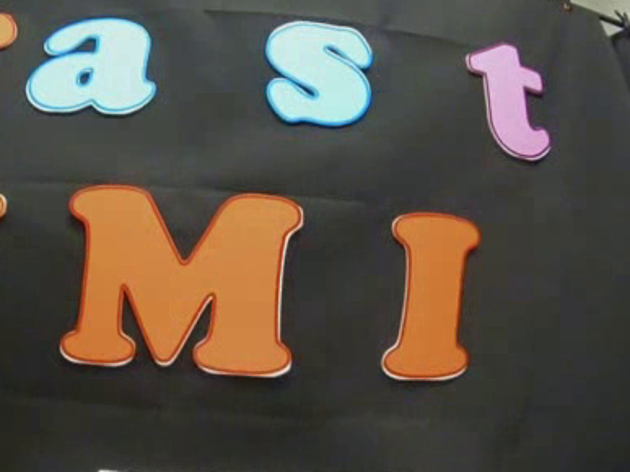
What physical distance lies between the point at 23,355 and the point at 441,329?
678mm

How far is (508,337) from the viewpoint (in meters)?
0.869

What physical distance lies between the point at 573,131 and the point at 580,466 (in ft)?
2.485

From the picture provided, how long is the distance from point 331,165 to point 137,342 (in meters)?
0.442

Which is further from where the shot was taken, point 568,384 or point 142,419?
point 568,384

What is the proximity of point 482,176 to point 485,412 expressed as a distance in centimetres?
46.5

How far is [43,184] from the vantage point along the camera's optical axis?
741mm

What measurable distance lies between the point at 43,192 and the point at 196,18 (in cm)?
45.7

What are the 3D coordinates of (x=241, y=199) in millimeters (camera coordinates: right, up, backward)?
(-111, 65, -797)

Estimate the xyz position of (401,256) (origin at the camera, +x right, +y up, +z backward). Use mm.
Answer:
(144, -35, -853)

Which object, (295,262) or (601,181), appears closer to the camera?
(295,262)

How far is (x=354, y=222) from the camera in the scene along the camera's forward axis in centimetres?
83.9

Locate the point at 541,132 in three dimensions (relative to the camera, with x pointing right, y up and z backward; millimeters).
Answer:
(474, 244, -985)

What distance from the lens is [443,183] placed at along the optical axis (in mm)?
896

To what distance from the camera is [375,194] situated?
857 mm

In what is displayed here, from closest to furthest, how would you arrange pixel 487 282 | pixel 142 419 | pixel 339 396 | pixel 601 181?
pixel 142 419
pixel 339 396
pixel 487 282
pixel 601 181

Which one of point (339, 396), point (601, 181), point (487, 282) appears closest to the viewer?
point (339, 396)

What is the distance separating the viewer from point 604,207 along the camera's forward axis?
983 millimetres

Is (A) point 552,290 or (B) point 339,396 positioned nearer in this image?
(B) point 339,396

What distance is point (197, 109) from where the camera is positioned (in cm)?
83.0

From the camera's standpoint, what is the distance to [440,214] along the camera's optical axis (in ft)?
2.889

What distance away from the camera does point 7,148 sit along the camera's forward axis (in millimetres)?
748

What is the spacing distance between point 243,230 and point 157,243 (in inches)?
5.25
